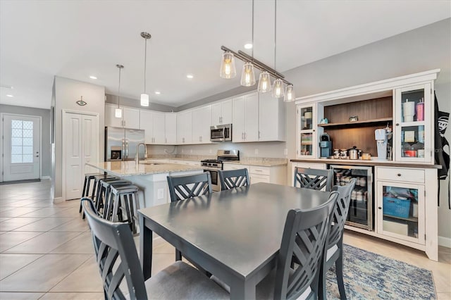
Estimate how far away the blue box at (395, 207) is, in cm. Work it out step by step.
Edges: (382, 207), (410, 207)
Real size ≈ 33.9 cm
Size in the image = 410 − 382 = 28 px
Focal length ≈ 190 px
Depth = focal length × real size / size in the image = 190 × 33.9 / 28 = 230.0 cm
